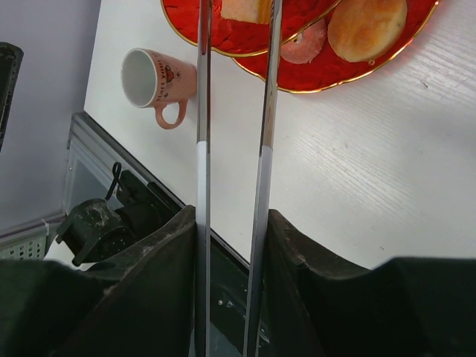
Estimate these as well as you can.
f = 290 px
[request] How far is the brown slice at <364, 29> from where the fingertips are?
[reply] 198 millimeters.
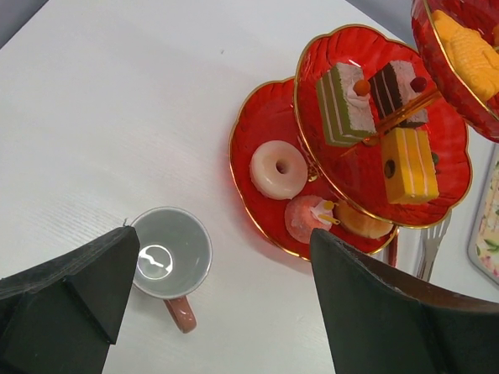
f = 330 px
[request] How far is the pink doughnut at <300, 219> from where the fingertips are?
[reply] 228 millimeters.
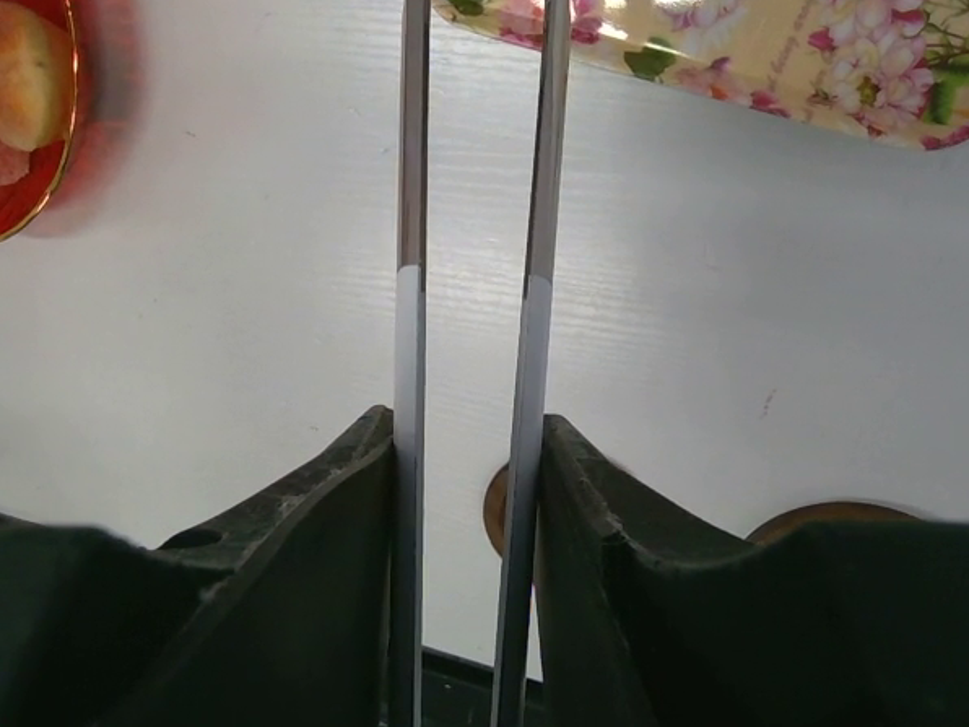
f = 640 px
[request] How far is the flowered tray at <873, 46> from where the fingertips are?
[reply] 202 millimeters.
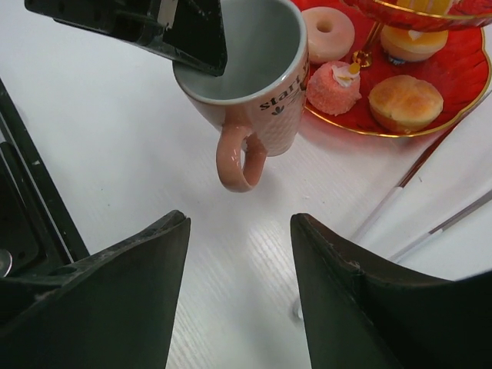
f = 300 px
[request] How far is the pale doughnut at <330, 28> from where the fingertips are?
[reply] 276 millimeters.
